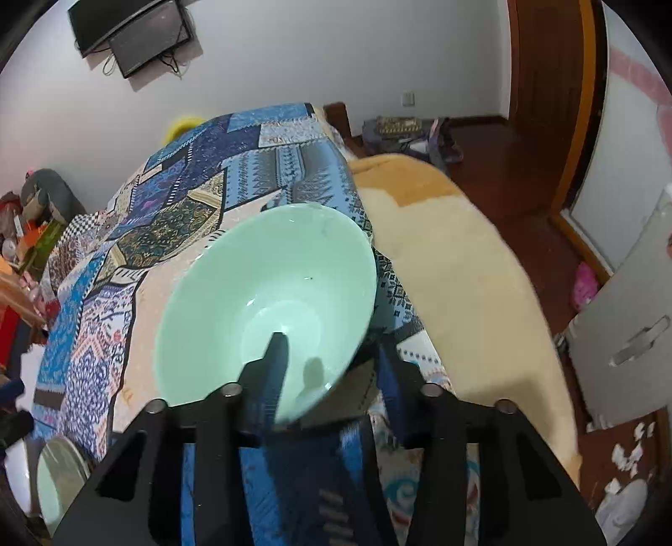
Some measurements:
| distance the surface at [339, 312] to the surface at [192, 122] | 141 cm. |
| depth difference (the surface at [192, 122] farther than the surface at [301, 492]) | 93 cm. |
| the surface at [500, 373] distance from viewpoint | 10 cm. |
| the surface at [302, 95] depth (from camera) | 113 cm. |
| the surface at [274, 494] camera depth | 10 cm. |
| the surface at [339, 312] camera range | 14 cm. |
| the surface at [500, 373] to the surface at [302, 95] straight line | 146 cm. |
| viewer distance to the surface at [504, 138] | 131 cm. |
